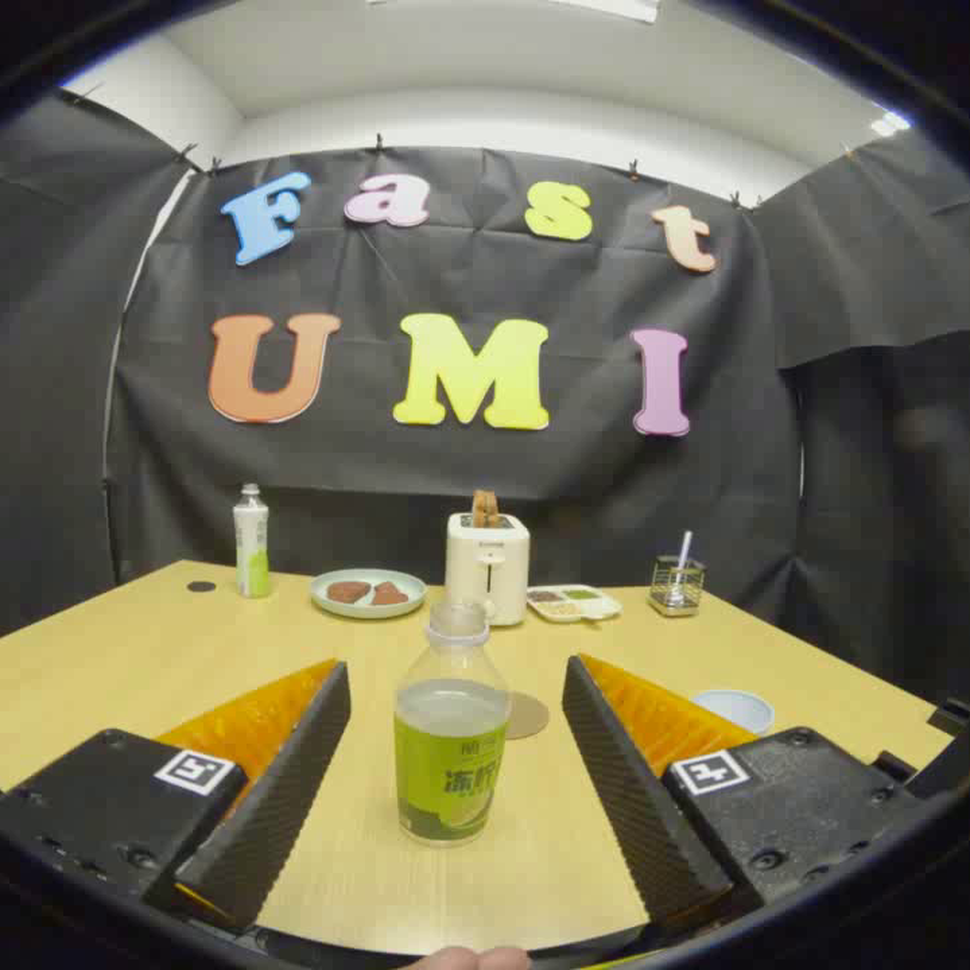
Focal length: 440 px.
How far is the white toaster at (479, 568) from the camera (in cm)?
64.9
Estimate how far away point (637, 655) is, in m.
0.513
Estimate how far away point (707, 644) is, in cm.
52.7
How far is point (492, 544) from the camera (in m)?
0.616
